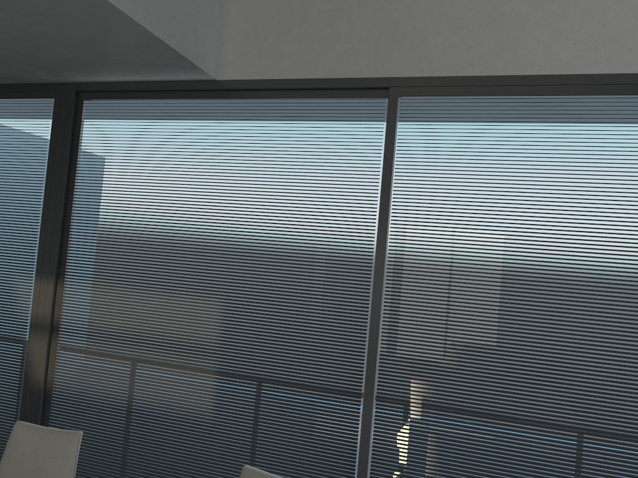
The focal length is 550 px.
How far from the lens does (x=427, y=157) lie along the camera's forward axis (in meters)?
2.71

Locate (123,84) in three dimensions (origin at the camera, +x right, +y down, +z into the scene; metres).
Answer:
(-1.15, -0.91, 3.25)

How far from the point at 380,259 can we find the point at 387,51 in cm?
105

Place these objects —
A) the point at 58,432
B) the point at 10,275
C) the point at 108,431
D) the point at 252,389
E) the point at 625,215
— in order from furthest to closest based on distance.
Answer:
the point at 10,275 → the point at 108,431 → the point at 252,389 → the point at 625,215 → the point at 58,432

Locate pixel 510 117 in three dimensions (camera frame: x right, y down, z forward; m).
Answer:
(0.90, -0.57, 2.60)

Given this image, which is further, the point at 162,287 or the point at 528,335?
the point at 162,287

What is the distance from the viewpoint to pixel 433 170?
268 cm

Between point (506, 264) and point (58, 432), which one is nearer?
point (58, 432)

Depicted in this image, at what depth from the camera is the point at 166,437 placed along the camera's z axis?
3043mm

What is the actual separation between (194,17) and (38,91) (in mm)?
1291

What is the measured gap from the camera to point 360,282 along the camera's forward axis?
2787mm

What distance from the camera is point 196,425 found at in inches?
116

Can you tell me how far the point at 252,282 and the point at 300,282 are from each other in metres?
0.29

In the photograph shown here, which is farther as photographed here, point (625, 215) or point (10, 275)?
point (10, 275)

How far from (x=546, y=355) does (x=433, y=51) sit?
5.05 ft

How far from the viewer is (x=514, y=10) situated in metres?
2.63

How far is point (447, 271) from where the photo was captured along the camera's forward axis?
2.64 metres

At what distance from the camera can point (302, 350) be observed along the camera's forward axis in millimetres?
2830

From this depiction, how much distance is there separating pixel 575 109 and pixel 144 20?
77.7 inches

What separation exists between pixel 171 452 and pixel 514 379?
1.85 meters

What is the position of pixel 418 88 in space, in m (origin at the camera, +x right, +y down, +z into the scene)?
(0.50, -0.75, 2.74)

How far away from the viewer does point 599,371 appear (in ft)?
7.94

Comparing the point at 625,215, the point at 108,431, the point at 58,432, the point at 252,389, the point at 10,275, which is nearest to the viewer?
the point at 58,432
